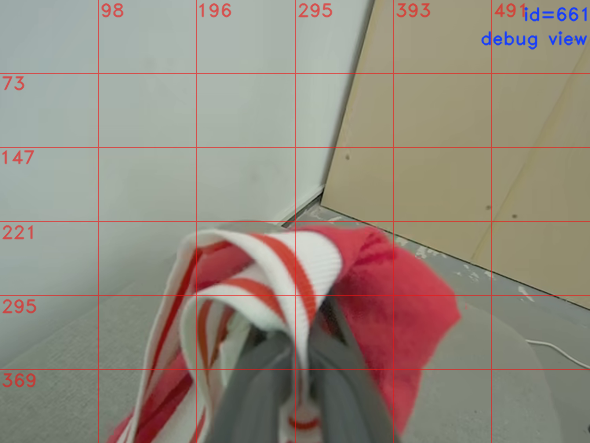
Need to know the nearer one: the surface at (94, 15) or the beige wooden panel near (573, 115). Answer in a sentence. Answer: The nearer to the camera, of the surface at (94, 15) and the beige wooden panel near (573, 115), is the surface at (94, 15).
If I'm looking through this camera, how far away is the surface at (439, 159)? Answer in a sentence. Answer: The estimated depth of the surface at (439, 159) from the camera is 1147 millimeters.
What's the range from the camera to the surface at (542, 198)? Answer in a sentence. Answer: The z-distance from the camera to the surface at (542, 198) is 1105 millimeters.
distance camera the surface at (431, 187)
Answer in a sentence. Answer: From where the picture was taken, the surface at (431, 187) is about 1195 millimeters away.
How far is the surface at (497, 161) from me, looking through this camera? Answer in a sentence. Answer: In camera coordinates, the surface at (497, 161) has a depth of 1098 millimeters.
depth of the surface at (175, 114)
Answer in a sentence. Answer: The camera depth at the surface at (175, 114) is 577 millimeters.
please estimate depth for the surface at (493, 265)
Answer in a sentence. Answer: The distance from the camera to the surface at (493, 265) is 1248 millimeters.
